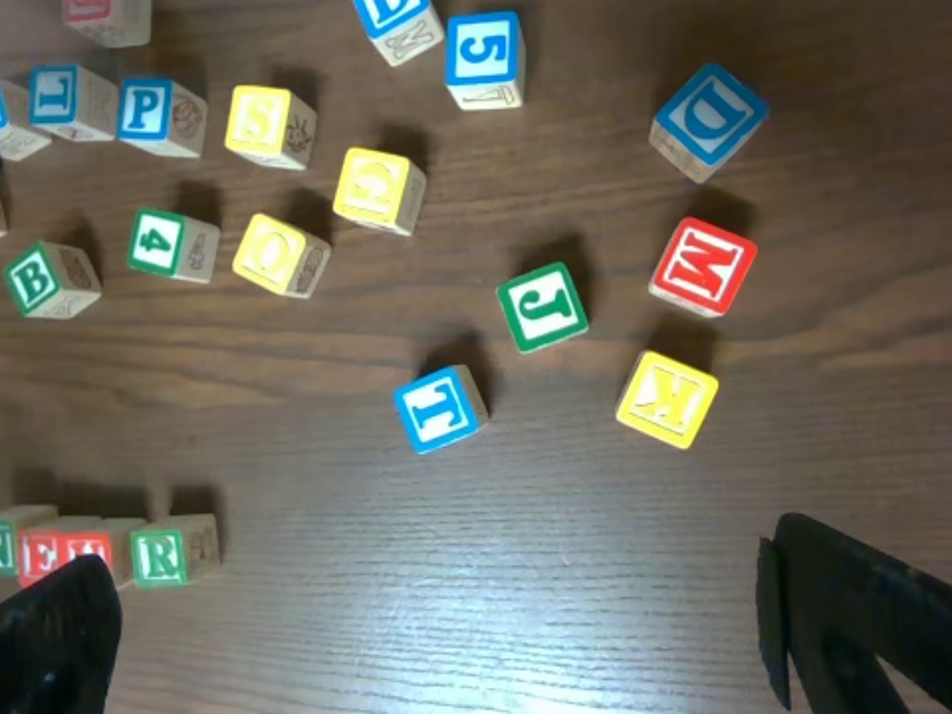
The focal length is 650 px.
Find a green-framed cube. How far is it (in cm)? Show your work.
Pixel: (542, 308)
Edge pixels: (506, 320), (577, 295)
Apparent size = sqrt((577 - 506)^2 + (320 - 295)^2) = 75 px
Real size ≈ 3.0 cm
Depth = focal length * real size / apparent size = 650 * 3.0 / 75 = 26.0 cm
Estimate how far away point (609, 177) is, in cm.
28.4
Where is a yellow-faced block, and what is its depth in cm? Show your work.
Pixel: (671, 389)
Edge pixels: (629, 383), (704, 415)
Apparent size = sqrt((704 - 629)^2 + (415 - 383)^2) = 82 px
Real size ≈ 3.0 cm
Depth = focal length * real size / apparent size = 650 * 3.0 / 82 = 23.8 cm
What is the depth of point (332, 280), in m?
0.321
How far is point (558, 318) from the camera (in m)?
0.262
